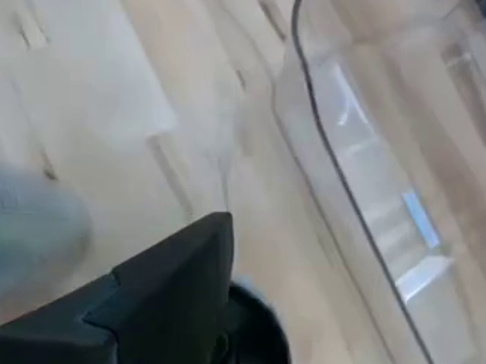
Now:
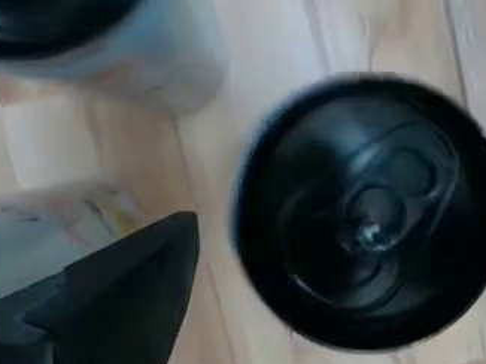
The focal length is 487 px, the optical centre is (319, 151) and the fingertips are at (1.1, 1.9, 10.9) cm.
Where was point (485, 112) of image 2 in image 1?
[335, 202]
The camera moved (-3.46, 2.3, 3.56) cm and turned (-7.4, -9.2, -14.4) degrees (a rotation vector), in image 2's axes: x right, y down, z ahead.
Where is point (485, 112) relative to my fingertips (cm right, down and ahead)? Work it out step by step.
In image 1: (335, 202)
Lens distortion: small
Corrected for the turn = (335, 202) rotated by (7.4, 9.2, 14.4) degrees = (408, 152)
Disparity in x = 408 - 485 = -77 px
Pixels from centre = 408 - 319 = 89 px
Depth = (focal length × move right - pixels from centre × move ahead) / disparity = (487 × (-3.46) - 89 × 3.56) / (-77) = (-1685.02 - 316.84) / (-77) = -2001.86 / (-77) = 26.0 cm
Right of the camera = (x - centre x) × depth / focal length = (485 - 319) × 26.0 / 487 = 8.9 cm
Down from the camera = (y - centre y) × depth / focal length = (112 - 151) × 26.0 / 487 = -2.1 cm
Offset = (right, down, depth) - fingertips = (8.9, -2.1, 26.0) - (1.1, 1.9, 10.9) = (7.8, -4.0, 15.1) cm
Between the fingers? no
